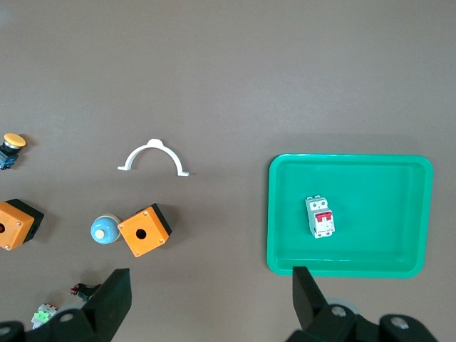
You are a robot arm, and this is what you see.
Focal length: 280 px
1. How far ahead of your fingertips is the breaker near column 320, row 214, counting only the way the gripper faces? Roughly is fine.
Approx. 361 mm.
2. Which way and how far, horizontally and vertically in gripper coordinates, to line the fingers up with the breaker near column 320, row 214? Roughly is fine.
190 mm to the right and 64 mm down.
